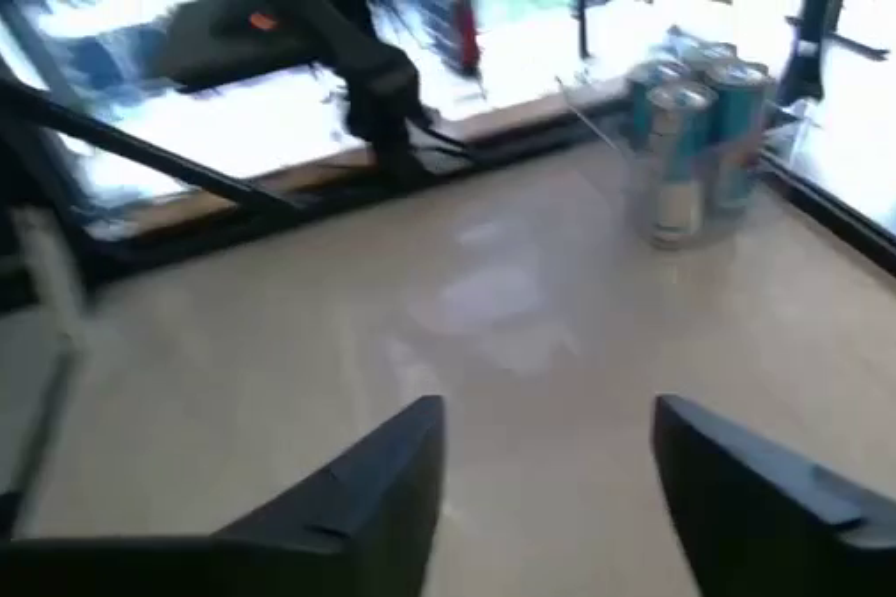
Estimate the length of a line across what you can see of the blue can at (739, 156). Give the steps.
Actual span ~ 13.5 cm
Endpoints: (739, 61), (739, 209)
Apparent span = 209 - 61 = 148 px
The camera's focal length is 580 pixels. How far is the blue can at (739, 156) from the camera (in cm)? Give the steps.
Depth = focal length * actual span / apparent span = 580 * 13.5 / 148 = 52.9 cm
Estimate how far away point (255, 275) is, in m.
0.622
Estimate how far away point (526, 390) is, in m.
0.456
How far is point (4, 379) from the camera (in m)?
0.554
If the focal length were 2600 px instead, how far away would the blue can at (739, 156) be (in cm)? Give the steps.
Depth = focal length * actual span / apparent span = 2600 * 13.5 / 148 = 237.2 cm
